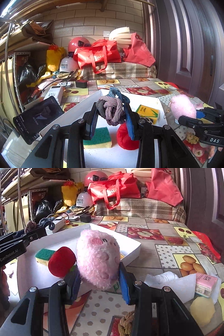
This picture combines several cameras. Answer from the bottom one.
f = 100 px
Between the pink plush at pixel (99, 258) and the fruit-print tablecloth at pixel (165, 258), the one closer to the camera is the pink plush.
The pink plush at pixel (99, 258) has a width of 5 centimeters.
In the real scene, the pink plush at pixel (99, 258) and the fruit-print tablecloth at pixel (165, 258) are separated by 25 centimeters, point to point.
